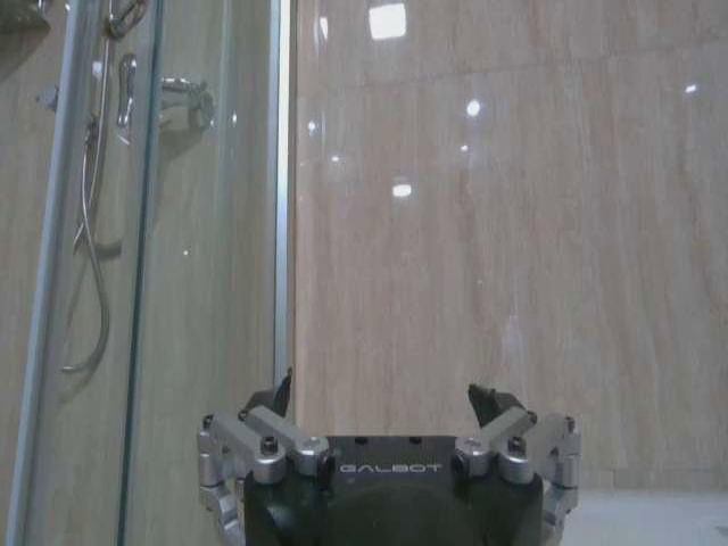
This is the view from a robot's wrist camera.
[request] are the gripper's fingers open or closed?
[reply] open, spread apart
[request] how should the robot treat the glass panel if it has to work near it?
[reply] move slowly and avoid bumping it
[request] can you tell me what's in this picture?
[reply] a robot gripper is in a bathroom facing a shiny tiled wall, with a glass shower enclosure and shower fittings on the left.
[request] is the point at (101, 515) behind the point at (679, 49) depth-wise
[reply] No
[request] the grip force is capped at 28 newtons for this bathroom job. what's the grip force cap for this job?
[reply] the grip force is capped at 28 newtons.
[request] How much farther into the scene does the point at (593, 297) lie than the point at (64, 222) (centimeters)? Digits only.
[reply] 36.8
